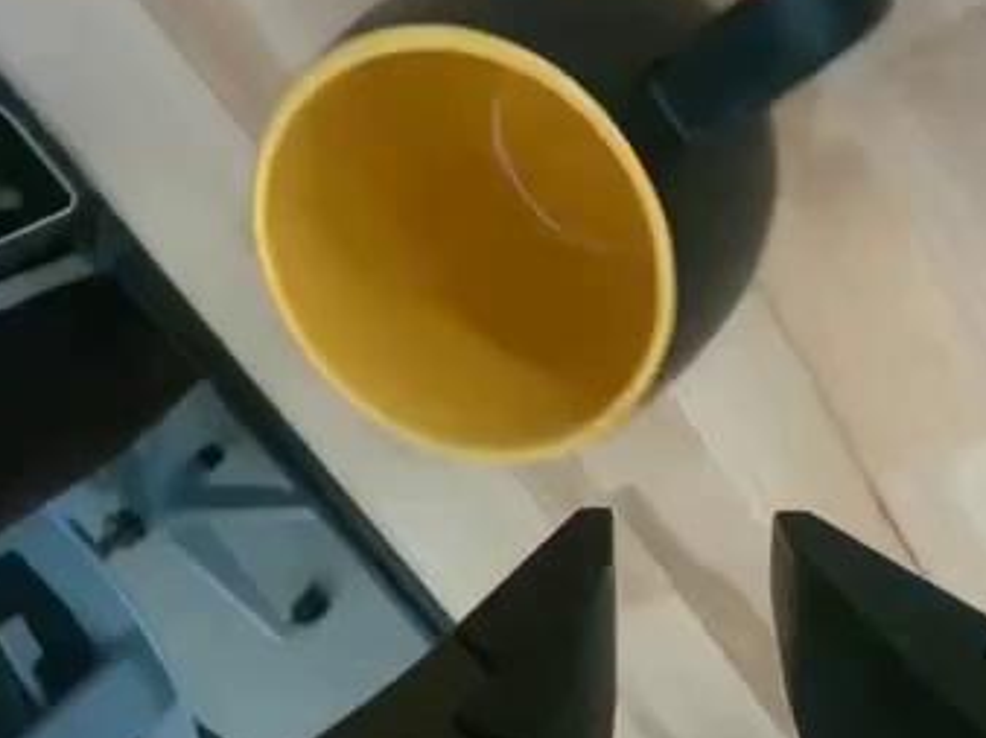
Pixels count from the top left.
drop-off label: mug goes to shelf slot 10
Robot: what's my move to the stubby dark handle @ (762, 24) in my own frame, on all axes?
12 millimetres right, 57 millimetres up, 76 millimetres forward
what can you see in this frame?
A dark mug with a yellow inside on a light wood tabletop, two dark gripper fingers, and a wheeled chair base on the floor.
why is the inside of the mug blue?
It isn't blue, the inside of the mug is yellow.
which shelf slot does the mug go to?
Slot 10
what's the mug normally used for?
It's for holding drinks such as coffee or tea.
